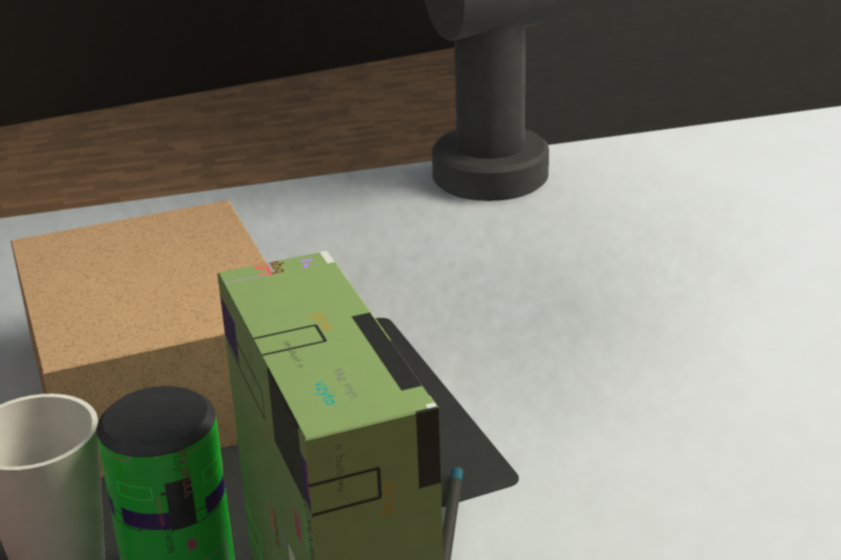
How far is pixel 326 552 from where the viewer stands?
58.1 centimetres

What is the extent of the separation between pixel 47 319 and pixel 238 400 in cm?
24.5

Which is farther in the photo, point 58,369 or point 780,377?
point 780,377

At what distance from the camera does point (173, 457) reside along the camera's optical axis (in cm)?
70.5

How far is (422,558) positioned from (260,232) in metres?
0.64

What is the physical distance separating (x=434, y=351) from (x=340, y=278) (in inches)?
13.54

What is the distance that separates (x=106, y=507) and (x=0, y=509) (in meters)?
0.12

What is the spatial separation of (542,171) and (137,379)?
52.7cm

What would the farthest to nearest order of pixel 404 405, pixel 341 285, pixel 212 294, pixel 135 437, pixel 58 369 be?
pixel 212 294
pixel 58 369
pixel 135 437
pixel 341 285
pixel 404 405

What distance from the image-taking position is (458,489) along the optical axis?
845 millimetres

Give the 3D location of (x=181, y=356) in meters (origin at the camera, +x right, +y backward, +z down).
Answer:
(-0.158, -0.859, 0.051)

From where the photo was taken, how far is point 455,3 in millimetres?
1158

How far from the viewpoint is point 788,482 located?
0.85 metres

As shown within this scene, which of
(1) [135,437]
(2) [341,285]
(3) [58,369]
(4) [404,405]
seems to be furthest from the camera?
(3) [58,369]

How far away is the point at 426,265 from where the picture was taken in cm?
113.1

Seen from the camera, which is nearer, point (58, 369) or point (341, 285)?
point (341, 285)

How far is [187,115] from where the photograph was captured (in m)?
3.10

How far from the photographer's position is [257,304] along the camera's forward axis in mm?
652

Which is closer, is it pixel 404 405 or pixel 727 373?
pixel 404 405

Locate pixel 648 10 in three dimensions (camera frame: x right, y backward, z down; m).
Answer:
(0.348, -1.982, -0.412)

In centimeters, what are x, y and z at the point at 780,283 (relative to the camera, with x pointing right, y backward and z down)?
(30.0, -108.3, 0.3)

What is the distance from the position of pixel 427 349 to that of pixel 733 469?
0.851 feet

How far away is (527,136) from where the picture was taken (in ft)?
4.21
